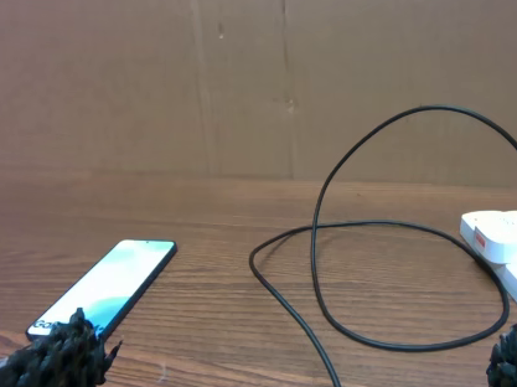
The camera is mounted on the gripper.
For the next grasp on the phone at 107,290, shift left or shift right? left
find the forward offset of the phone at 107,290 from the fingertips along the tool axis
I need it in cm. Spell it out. twenty-five centimetres
